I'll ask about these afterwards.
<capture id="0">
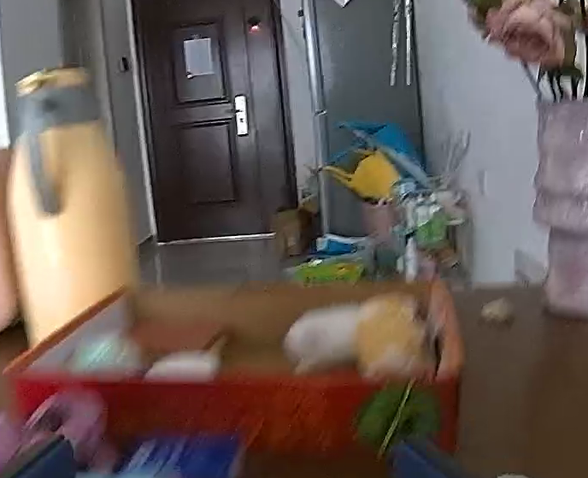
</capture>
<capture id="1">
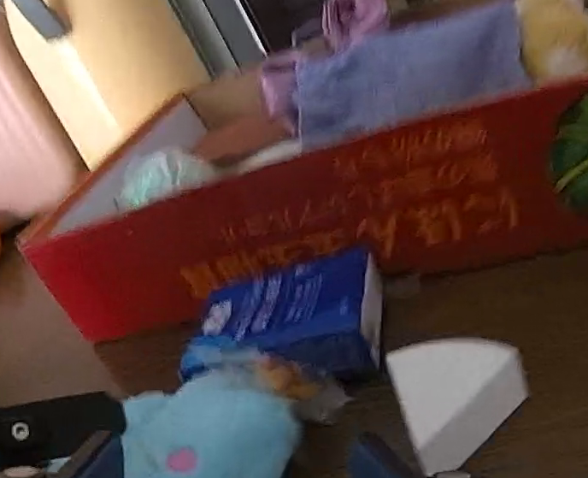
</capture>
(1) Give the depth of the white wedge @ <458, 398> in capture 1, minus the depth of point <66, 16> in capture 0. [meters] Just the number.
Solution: -3.57
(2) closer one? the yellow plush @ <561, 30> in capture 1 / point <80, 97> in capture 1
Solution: yellow plush @ <561, 30> in capture 1
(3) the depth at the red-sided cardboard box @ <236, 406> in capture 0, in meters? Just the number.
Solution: 0.41
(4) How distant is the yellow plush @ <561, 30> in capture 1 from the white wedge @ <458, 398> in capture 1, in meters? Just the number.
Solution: 0.23
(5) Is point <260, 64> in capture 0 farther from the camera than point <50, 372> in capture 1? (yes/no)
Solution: yes
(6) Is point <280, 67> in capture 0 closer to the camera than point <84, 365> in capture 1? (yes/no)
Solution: no
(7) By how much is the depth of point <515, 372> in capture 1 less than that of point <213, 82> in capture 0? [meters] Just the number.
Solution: 4.71
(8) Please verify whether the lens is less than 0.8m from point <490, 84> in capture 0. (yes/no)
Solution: no
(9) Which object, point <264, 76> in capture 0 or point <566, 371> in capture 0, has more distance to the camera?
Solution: point <264, 76> in capture 0
